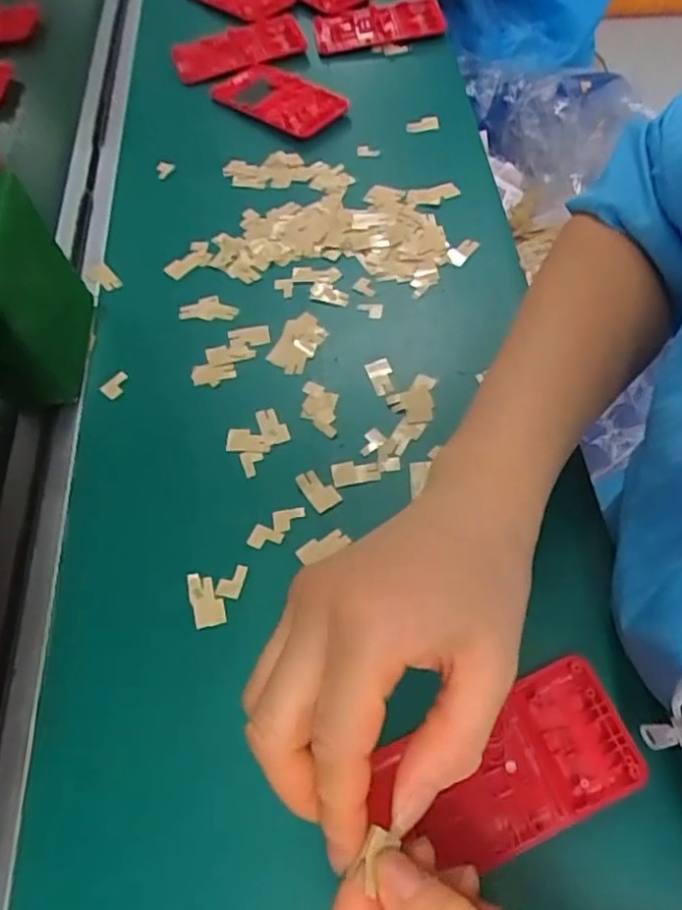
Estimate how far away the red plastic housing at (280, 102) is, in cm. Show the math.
Opposite edges: (211, 87), (349, 108)
True size ≈ 12.6 cm
Size in pixels = √((349 - 211)² + (108 - 87)²) = 140 px
Focal length ≈ 660 px
Depth = focal length · true size / size in pixels = 660 · 12.6 / 140 = 59.4 cm
